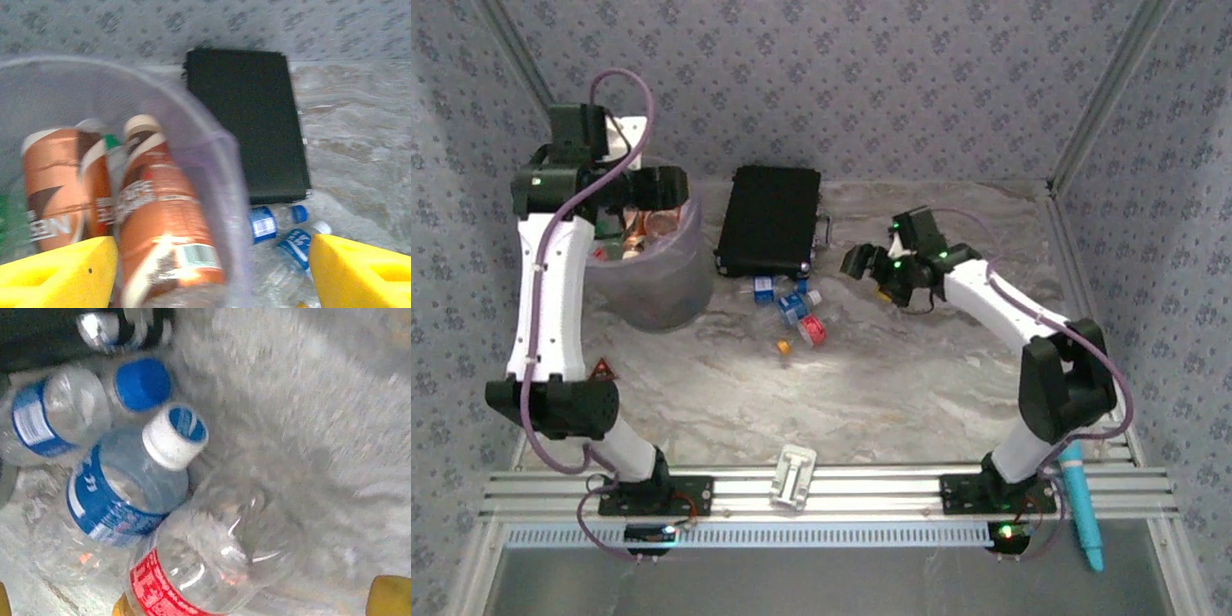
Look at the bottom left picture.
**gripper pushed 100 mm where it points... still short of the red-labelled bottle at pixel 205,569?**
no

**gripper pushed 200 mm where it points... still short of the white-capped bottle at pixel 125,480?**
no

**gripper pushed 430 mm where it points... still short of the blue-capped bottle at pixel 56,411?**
no

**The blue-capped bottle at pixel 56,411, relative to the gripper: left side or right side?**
left

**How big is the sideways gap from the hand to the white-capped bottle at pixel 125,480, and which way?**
left by 3.2 cm

